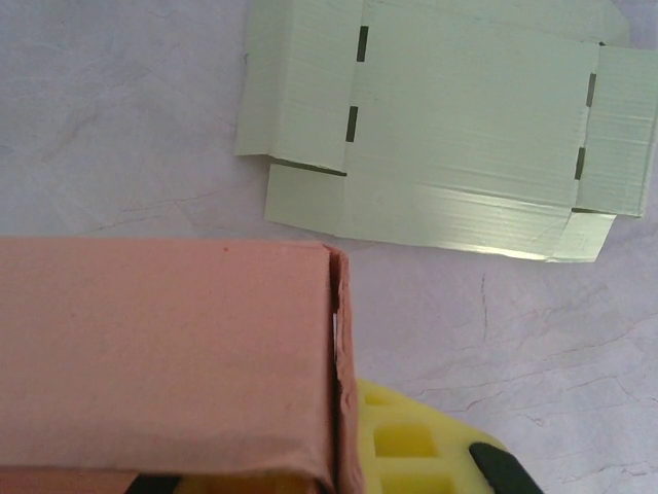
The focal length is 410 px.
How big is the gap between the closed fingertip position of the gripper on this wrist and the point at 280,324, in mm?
30

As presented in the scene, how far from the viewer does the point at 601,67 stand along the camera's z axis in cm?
24.4

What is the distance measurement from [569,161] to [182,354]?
10.14 inches

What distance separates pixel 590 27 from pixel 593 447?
0.282m

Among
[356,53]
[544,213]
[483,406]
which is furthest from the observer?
[483,406]

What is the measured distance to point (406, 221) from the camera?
24.2 cm

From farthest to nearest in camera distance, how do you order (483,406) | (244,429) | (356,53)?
(483,406), (356,53), (244,429)

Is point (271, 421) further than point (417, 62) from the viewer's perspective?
No

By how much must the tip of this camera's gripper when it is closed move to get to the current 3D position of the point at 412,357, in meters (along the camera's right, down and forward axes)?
(0.056, 0.036, 0.170)

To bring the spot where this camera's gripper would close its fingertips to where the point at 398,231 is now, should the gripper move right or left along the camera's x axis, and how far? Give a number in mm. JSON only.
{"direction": "right", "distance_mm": 43}

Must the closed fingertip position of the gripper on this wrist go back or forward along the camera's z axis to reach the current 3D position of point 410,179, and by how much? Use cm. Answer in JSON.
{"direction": "forward", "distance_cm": 14.1}

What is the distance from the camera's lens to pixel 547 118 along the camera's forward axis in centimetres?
24.1

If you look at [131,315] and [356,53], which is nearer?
[131,315]

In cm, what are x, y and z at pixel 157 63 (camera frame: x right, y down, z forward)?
(-9.6, -10.7, 23.2)

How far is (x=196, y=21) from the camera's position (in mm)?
234

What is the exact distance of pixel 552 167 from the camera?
244 millimetres

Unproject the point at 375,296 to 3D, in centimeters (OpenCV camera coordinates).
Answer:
(3.3, 3.1, 25.7)

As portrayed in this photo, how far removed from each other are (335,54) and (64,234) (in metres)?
0.183

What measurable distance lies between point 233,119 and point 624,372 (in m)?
0.318

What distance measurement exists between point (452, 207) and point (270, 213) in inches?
4.29

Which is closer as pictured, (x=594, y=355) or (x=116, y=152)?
(x=116, y=152)

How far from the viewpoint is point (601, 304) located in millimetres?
281

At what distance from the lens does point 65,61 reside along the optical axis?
225mm

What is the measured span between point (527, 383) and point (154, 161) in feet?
0.924

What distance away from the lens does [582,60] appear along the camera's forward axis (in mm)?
243

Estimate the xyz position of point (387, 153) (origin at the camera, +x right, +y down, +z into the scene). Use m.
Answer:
(0.036, -0.054, 0.230)

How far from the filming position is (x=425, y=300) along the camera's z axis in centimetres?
26.2
